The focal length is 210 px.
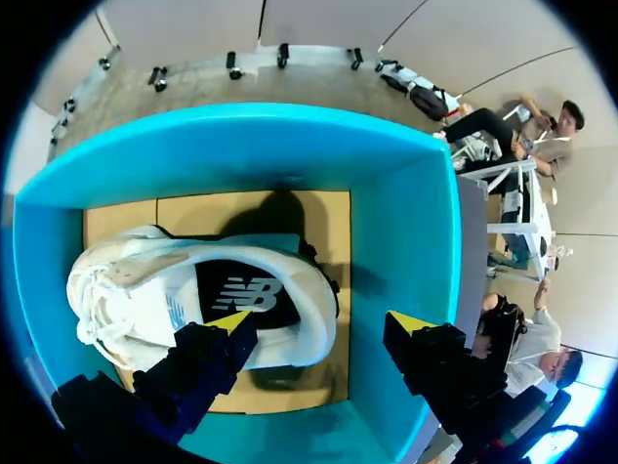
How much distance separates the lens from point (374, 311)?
0.564 ft

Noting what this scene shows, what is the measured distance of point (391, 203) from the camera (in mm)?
145

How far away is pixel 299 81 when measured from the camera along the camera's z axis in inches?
38.92

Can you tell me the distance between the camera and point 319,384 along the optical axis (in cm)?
21.1

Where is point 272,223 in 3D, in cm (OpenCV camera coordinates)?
(-3.6, -0.9, 20.2)

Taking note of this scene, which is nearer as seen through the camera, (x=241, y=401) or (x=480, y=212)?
(x=241, y=401)

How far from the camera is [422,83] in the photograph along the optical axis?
1183 mm

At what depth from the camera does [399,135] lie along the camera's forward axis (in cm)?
8.4

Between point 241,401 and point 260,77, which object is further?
point 260,77

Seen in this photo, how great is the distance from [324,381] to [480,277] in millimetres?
343

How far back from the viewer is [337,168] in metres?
0.138

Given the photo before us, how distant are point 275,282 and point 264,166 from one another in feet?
0.290

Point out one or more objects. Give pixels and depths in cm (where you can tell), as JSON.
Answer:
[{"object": "shoe", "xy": [143, 291]}, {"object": "shoebox", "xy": [411, 242], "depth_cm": 12.4}]

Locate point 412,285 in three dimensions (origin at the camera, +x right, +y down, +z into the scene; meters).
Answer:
(0.069, 0.036, 0.123)

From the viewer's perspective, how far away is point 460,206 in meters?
0.278

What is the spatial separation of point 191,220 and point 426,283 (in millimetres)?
209

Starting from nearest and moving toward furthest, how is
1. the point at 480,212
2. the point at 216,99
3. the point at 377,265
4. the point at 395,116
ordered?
the point at 377,265
the point at 480,212
the point at 216,99
the point at 395,116

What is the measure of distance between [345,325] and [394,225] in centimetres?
14.0
